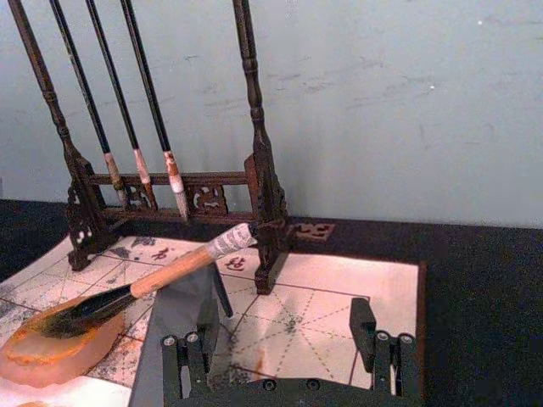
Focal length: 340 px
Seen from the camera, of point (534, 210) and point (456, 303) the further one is point (534, 210).
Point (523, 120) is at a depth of 31cm.
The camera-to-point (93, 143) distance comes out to 56cm.
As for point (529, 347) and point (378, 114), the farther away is point (378, 114).
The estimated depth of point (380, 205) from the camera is 41cm.
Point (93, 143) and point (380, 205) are 47cm apart.
